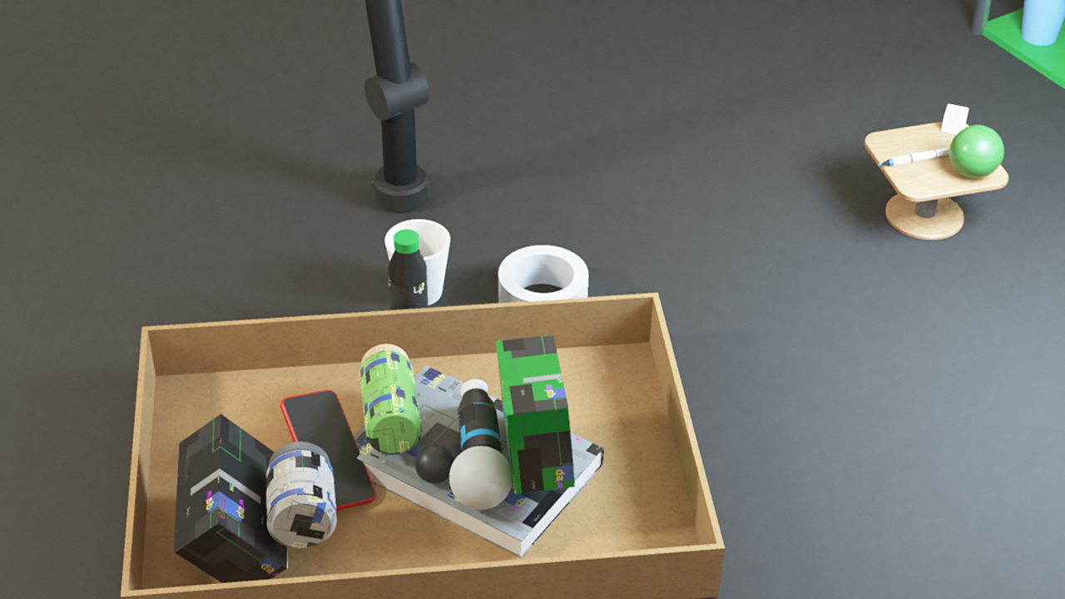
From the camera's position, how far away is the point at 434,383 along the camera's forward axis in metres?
2.020

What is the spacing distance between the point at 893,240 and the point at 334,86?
827 mm

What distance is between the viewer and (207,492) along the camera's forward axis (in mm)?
1781

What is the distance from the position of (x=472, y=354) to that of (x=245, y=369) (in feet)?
0.877

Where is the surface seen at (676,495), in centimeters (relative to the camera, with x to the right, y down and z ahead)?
(15.8, 21.5, 192.9)

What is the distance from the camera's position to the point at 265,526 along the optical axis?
1803 millimetres

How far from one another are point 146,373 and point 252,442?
0.604 feet

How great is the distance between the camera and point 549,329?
6.844 ft

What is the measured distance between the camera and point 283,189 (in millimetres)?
2346

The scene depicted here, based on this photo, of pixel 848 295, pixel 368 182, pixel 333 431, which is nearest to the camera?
pixel 333 431

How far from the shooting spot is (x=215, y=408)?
2.024m

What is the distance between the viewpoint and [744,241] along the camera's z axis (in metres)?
2.273

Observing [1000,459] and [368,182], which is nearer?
[1000,459]

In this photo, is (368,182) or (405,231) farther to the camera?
(368,182)

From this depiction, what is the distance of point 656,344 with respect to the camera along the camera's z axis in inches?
81.65

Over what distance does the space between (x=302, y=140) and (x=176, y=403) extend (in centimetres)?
53.6

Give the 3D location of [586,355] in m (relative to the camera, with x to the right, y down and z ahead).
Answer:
(0.064, 0.067, 2.099)
